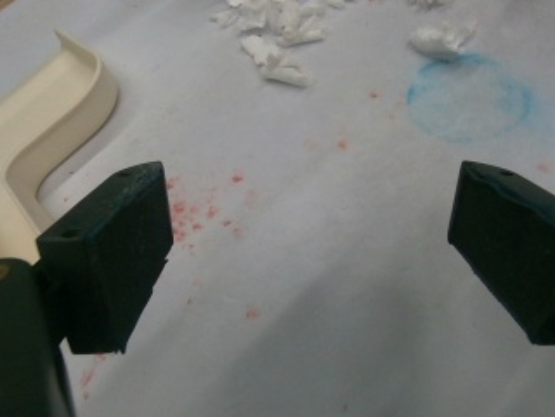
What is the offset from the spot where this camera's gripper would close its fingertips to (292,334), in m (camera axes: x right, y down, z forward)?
(-0.004, 0.045, 0.012)

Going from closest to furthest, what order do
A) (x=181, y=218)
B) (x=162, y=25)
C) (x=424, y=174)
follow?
(x=424, y=174) → (x=181, y=218) → (x=162, y=25)

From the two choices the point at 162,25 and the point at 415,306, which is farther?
the point at 162,25

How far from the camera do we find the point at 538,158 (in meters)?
0.13

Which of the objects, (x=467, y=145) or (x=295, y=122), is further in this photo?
(x=295, y=122)

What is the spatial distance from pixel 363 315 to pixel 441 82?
104mm

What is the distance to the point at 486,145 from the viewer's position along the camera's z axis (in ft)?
0.44

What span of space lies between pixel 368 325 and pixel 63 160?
0.571 ft

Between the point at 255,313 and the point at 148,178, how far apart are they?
58mm

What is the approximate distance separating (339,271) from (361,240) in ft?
0.04

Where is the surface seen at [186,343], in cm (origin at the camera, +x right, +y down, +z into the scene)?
(-3.1, 4.6, 12.9)

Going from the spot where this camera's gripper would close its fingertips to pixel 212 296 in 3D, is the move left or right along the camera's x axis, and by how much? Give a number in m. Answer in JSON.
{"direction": "left", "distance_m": 0.032}

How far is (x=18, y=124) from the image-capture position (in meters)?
0.23

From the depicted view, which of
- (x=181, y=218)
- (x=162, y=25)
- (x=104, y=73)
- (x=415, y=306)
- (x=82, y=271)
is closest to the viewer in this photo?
(x=82, y=271)

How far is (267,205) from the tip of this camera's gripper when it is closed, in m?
0.04

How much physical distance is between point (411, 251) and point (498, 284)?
3.9cm

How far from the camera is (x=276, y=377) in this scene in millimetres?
114

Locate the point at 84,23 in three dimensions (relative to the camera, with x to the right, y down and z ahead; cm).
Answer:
(-14.3, -13.7, 28.3)

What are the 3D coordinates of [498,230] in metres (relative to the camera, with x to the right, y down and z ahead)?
(0.050, 0.005, 0.082)

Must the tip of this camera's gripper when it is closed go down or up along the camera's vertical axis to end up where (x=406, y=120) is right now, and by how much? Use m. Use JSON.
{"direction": "up", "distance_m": 0.031}

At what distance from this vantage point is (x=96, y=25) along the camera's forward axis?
27.6 centimetres

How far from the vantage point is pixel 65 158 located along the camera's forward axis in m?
0.20

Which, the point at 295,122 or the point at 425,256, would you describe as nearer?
the point at 425,256

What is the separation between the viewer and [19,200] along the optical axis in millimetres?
161

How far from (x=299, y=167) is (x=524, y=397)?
0.342 ft

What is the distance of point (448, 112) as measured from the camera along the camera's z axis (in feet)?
0.48

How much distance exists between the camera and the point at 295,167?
0.15 metres
